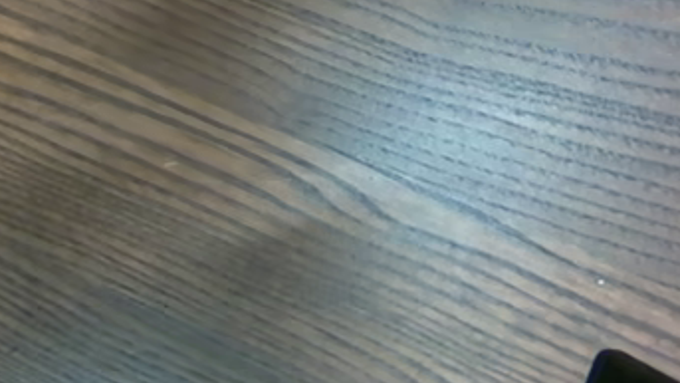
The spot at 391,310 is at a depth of 222 millimetres.
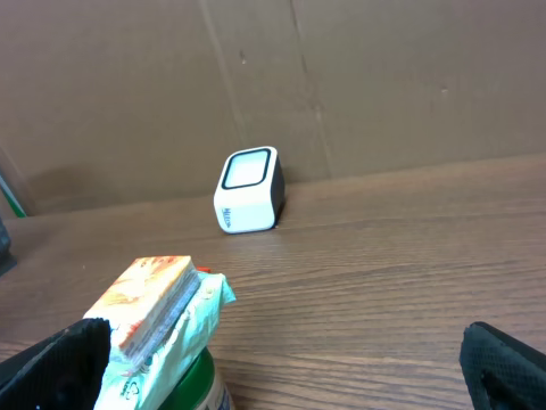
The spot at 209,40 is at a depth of 600 millimetres.
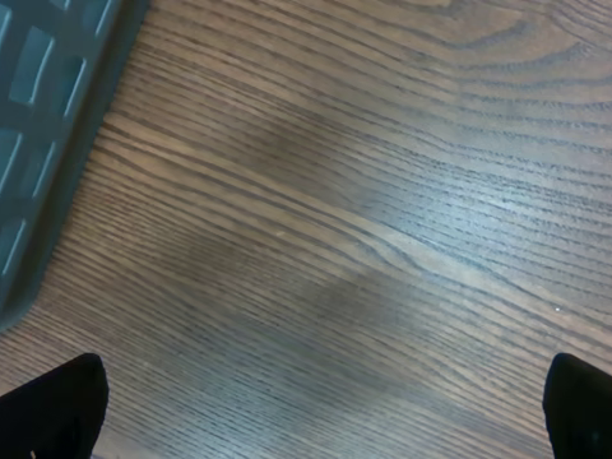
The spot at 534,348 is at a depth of 207 millimetres.
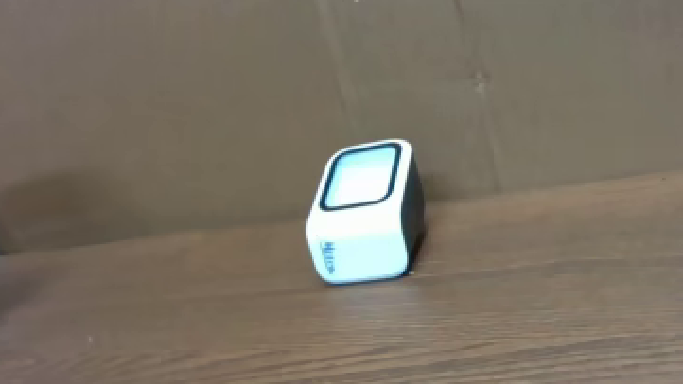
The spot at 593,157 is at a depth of 577 millimetres.
